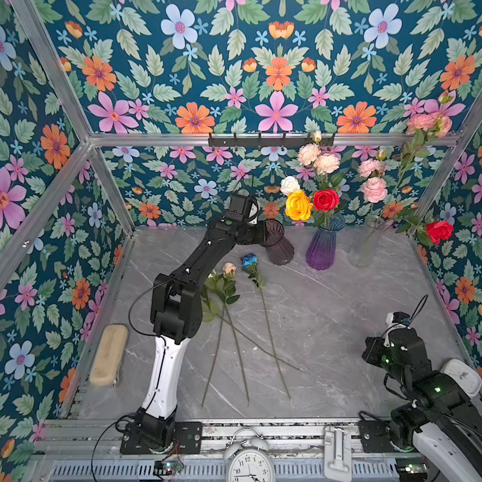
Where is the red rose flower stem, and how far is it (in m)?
(431, 233), 0.716 m
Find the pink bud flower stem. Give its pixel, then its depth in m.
(438, 121), 0.861 m
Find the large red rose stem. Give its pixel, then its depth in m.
(326, 200), 0.694 m
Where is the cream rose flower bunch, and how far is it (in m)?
(312, 154), 0.880 m
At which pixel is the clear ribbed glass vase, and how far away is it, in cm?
(368, 244), 102.7 cm
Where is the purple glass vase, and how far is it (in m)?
(321, 252), 1.020 m
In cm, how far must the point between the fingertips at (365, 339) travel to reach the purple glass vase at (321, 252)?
32.6
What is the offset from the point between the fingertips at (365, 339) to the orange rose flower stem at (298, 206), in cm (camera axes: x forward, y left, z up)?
-12.4, 20.6, 35.2
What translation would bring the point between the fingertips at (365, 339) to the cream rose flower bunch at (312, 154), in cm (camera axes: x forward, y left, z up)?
5.6, 13.8, 53.6
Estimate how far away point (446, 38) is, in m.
0.75
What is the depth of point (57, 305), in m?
0.84
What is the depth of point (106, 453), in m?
0.73
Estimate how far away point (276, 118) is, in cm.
91.0
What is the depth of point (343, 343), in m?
0.92
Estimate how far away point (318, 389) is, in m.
0.83
